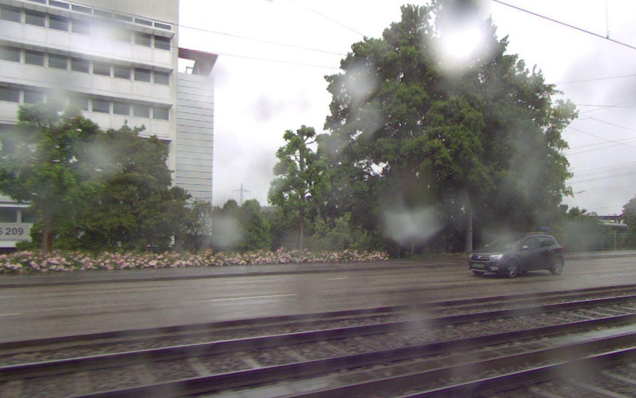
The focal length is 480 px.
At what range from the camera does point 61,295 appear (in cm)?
1167

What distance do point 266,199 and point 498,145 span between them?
1403cm

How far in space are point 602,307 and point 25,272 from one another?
738 inches

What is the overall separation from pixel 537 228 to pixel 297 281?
21808mm

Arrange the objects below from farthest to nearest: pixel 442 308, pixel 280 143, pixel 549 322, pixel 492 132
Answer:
pixel 492 132
pixel 280 143
pixel 442 308
pixel 549 322

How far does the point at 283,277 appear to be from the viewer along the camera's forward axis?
622 inches

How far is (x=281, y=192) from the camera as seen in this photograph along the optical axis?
2414 centimetres

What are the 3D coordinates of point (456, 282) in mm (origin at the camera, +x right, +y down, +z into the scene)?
(4128, 2393, 14030)

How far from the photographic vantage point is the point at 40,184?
18496 mm

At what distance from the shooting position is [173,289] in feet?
41.5

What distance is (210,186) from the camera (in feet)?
225

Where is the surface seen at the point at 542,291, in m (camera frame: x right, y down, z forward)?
(5.55, 2.20, 11.58)

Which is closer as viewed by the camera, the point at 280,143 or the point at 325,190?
the point at 280,143

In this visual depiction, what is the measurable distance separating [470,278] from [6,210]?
140ft

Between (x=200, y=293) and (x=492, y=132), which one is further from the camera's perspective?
(x=492, y=132)

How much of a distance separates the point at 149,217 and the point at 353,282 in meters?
21.0

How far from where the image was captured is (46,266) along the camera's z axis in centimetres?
1835

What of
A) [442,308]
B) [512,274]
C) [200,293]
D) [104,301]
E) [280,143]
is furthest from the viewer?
[280,143]

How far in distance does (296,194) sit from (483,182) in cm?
1069

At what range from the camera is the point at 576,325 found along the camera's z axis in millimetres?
8238

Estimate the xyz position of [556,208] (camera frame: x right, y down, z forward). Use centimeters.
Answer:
(2000, 76, 3954)

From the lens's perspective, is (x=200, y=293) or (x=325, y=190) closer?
(x=200, y=293)

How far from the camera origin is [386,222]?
39700mm
